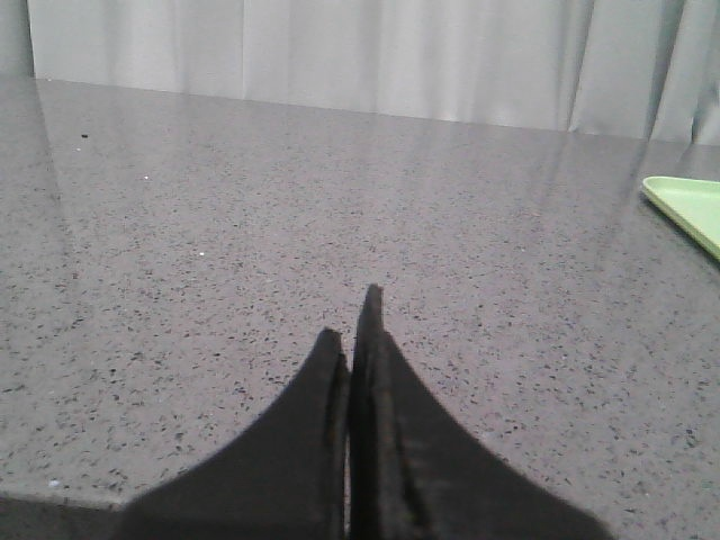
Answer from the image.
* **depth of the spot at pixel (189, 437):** 20.3 cm
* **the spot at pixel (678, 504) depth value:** 19.3 cm
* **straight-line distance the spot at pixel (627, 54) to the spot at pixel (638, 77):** 3.4 cm
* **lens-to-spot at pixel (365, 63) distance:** 73.9 cm
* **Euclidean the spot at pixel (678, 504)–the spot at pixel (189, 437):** 17.5 cm
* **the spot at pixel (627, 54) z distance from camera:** 70.8 cm
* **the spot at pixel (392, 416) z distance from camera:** 8.2 cm
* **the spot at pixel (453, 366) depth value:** 25.5 cm
